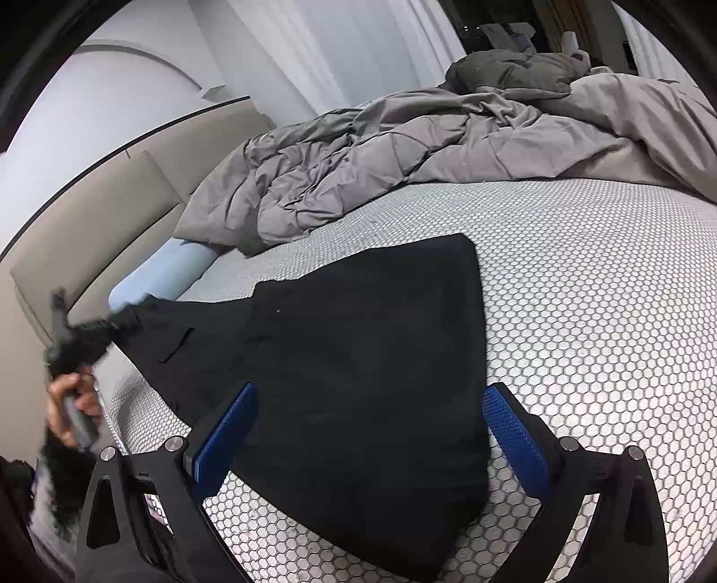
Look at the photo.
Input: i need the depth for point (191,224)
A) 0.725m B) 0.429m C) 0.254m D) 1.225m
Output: A
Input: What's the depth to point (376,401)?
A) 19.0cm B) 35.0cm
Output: A
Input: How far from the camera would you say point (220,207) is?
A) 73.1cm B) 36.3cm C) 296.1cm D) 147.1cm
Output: A
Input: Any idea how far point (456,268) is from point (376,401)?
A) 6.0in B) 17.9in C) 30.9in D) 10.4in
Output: A
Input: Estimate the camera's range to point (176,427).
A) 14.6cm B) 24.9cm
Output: B
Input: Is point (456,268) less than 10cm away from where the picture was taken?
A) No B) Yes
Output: A
